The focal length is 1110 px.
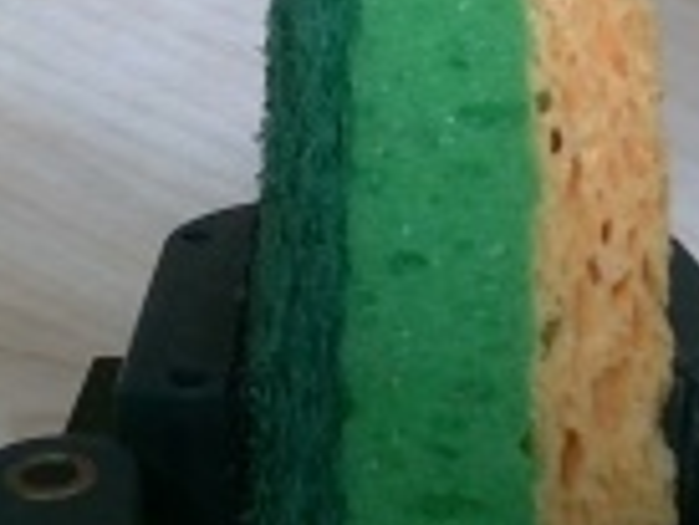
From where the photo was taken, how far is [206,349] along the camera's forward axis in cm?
8.5

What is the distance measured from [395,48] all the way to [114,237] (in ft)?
0.43

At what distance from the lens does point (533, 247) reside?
0.07 meters

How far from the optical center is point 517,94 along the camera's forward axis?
0.07 metres

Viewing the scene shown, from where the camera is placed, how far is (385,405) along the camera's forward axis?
0.07m

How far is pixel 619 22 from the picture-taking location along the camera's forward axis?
76mm

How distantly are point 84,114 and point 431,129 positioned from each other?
0.444 feet

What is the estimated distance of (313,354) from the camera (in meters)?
0.07

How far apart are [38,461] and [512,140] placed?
0.128 ft

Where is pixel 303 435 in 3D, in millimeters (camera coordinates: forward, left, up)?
(71, 3, -11)

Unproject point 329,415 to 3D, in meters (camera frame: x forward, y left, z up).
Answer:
(0.069, 0.001, -0.009)

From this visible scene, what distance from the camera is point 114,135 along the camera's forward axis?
0.20 meters

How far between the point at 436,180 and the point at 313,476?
20mm

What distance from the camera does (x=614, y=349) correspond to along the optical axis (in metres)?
0.07

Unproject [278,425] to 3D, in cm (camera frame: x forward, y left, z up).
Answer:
(7.5, 0.5, -1.1)

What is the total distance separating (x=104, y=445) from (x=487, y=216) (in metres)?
0.03

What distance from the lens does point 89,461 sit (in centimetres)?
7.7
